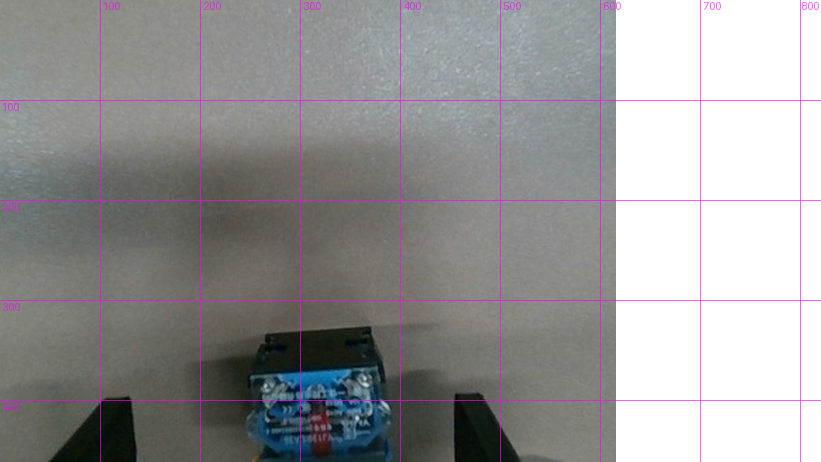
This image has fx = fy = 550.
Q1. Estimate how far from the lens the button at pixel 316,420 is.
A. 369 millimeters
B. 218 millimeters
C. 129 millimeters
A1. C

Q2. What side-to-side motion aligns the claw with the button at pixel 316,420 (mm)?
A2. 7 millimeters to the right

